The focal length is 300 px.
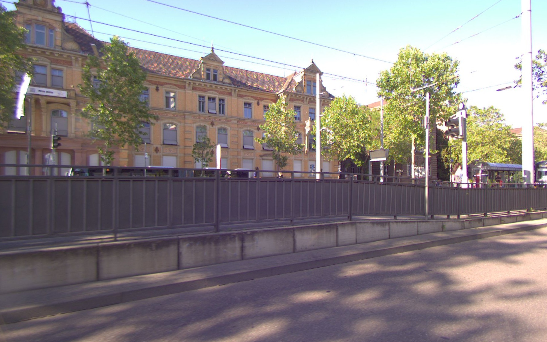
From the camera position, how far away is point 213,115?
4115 cm

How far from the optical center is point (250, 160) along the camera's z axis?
44.4 m

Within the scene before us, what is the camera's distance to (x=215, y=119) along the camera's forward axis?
1628 inches

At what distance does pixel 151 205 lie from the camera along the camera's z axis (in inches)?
165

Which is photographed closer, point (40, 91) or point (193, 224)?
point (193, 224)

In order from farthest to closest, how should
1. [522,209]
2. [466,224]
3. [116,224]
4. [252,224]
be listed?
1. [522,209]
2. [466,224]
3. [252,224]
4. [116,224]

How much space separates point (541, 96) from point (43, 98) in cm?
4078

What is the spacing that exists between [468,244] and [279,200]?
4395 mm

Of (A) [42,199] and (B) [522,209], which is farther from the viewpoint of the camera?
(B) [522,209]

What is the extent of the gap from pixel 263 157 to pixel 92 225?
41.5m

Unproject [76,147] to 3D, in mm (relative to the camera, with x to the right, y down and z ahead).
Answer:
(-20705, -2364, 31569)

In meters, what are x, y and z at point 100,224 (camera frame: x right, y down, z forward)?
(-2.27, 0.68, 3.91)

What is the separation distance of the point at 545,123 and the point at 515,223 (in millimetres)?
77198

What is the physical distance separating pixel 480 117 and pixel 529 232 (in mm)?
57235

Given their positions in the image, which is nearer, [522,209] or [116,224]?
[116,224]

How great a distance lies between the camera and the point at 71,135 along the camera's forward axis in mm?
31388

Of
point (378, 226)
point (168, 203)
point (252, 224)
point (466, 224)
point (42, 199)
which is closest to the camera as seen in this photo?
point (42, 199)

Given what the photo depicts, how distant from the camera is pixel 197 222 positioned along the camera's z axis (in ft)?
15.0

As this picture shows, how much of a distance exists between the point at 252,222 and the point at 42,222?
9.71 ft

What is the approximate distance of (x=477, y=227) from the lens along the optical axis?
7.76 meters

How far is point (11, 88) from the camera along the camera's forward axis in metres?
24.8

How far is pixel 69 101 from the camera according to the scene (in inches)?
1206

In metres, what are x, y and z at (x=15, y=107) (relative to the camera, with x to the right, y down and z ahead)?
(-18.56, -4.40, 21.73)
